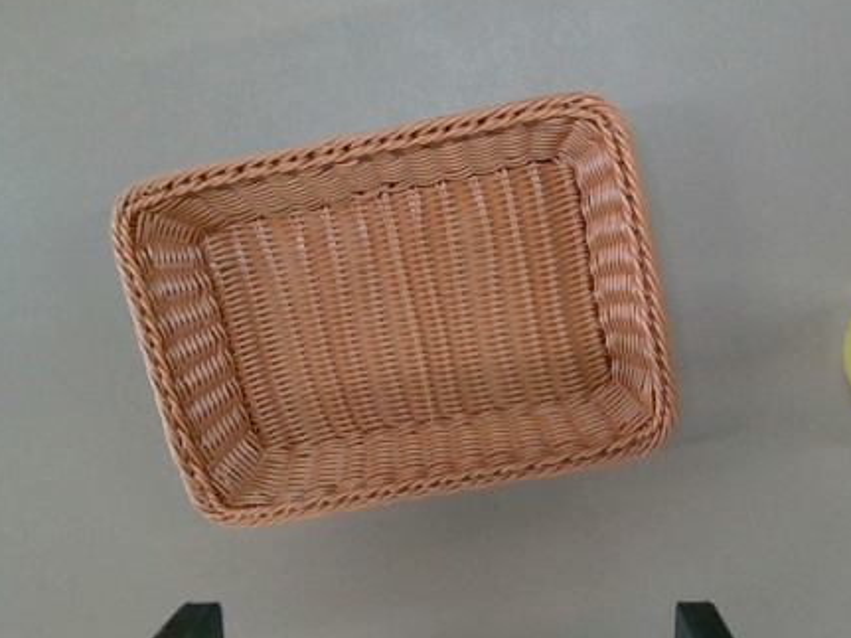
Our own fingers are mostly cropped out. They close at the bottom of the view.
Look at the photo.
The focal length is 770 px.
Measured along the approach axis, the fingertips are short of the brown basket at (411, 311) by 40 centimeters.
In the end effector frame, the vertical misalignment between the approach axis and the brown basket is 4 centimeters up.
For alignment with the brown basket, the direction of travel is left.
